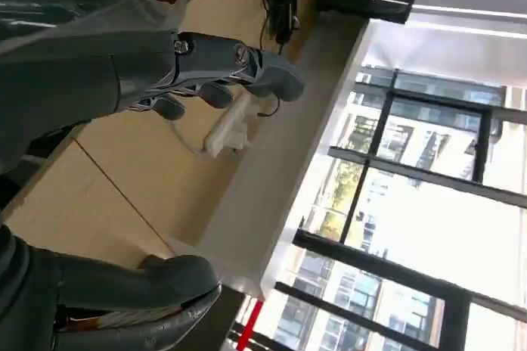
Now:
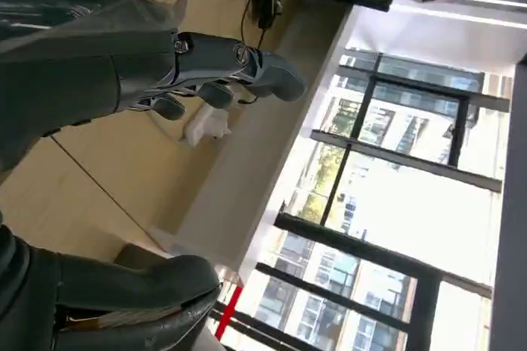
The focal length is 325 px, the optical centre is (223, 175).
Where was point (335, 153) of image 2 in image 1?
[352, 170]
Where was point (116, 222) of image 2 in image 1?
[138, 232]
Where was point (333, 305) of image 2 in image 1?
[355, 329]
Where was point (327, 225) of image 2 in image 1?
[346, 244]
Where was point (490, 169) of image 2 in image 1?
[518, 185]
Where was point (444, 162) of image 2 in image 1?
[468, 178]
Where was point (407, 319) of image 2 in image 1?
[435, 343]
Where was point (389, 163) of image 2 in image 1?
[409, 179]
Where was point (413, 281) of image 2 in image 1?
[440, 303]
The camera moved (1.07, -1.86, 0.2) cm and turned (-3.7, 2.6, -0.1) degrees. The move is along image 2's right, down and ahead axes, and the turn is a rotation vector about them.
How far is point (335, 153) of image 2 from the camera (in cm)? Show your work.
In image 1: (352, 170)
Lens distortion: small
Without the rotation = (352, 170) rotated by (3.7, -2.6, 0.1) degrees = (336, 149)
Disparity in y = 149 − 153 = -4 px, too small to triangulate
Depth ≈ 175.7 cm
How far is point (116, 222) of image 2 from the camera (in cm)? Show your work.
In image 1: (138, 232)
Lens distortion: small
Without the rotation = (138, 232) rotated by (3.7, -2.6, 0.1) degrees = (123, 211)
Disparity in y = 211 − 222 = -11 px
Pixels from centre = 211 − 175 = 36 px
Depth = (focal length × move down − pixels from centre × move ahead) ÷ disparity = (325 × (-1.86) − 36 × 0.2) ÷ (-11) = (-604.5 − 7.2) ÷ (-11) = -611.7 ÷ (-11) = 55.6 cm
